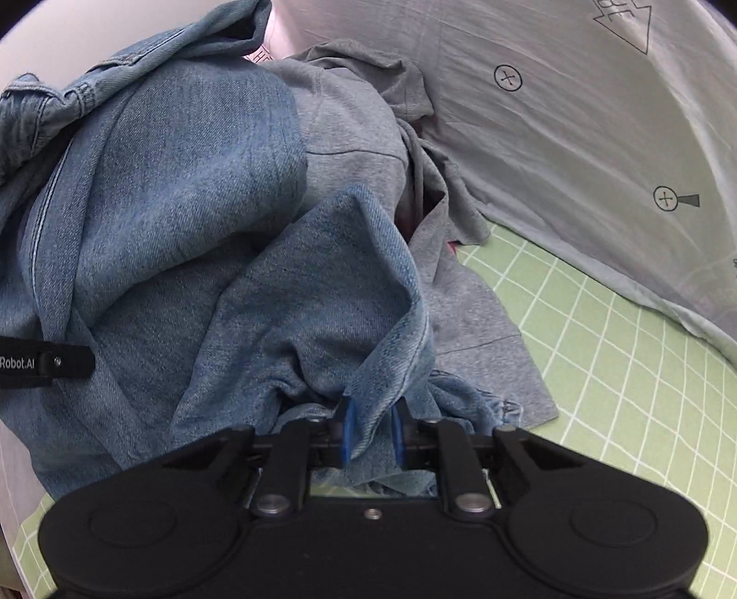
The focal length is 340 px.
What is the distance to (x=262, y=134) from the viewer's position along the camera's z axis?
0.154 metres

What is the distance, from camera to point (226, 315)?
18.2 centimetres

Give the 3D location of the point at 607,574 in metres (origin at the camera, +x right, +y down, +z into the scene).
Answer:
(0.034, 0.038, 0.032)

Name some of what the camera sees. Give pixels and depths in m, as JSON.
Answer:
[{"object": "green mat", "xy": [621, 368], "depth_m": 0.248}, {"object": "printed sheet", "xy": [575, 152], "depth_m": 0.255}]

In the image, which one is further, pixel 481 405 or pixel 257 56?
pixel 257 56

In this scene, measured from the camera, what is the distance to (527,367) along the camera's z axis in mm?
244

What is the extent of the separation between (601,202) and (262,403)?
1.112ft

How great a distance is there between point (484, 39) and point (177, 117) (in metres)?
0.270

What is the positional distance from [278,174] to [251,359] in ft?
0.349

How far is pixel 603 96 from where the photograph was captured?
0.645ft

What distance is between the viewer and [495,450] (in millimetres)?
83

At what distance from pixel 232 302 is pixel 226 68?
0.167 meters

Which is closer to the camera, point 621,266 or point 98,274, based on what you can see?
point 98,274

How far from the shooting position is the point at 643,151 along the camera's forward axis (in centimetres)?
20.6

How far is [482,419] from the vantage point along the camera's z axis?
0.627ft

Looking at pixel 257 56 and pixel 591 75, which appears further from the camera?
pixel 257 56

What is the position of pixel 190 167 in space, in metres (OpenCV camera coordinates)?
(-0.094, -0.078, 0.144)

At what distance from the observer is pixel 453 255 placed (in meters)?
0.287
